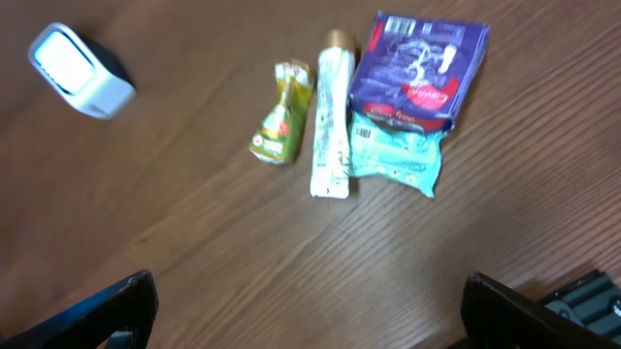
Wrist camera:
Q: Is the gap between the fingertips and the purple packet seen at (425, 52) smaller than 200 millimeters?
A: No.
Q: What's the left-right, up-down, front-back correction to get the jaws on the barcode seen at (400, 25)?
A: 106 millimeters right, 76 millimeters up, 333 millimeters forward.
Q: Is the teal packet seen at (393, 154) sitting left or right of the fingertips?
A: Right.
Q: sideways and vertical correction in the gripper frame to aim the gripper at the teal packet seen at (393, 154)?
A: 102 millimeters right, 67 millimeters down.
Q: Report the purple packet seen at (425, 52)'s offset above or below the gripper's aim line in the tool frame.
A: 49 millimeters up.
